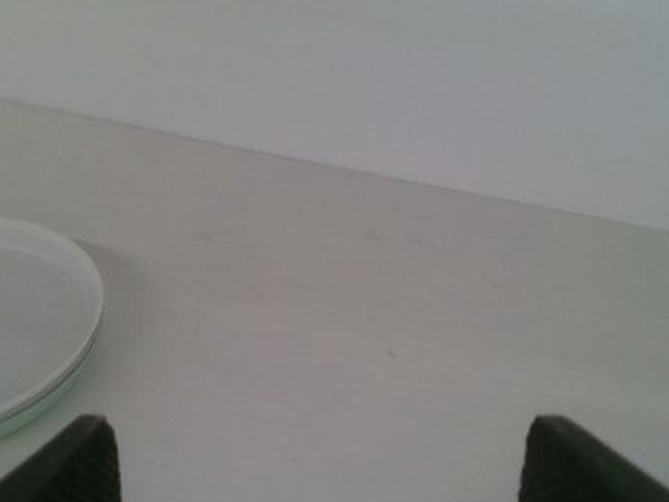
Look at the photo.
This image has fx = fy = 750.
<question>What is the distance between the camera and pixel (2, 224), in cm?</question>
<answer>49.2 centimetres</answer>
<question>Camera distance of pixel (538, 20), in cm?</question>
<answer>56.5 centimetres</answer>
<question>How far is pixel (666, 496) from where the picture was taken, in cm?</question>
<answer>9.3 centimetres</answer>
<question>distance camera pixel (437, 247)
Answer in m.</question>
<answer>0.584 metres</answer>
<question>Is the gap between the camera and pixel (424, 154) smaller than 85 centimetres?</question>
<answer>yes</answer>
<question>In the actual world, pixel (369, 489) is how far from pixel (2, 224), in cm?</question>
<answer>29.5 centimetres</answer>
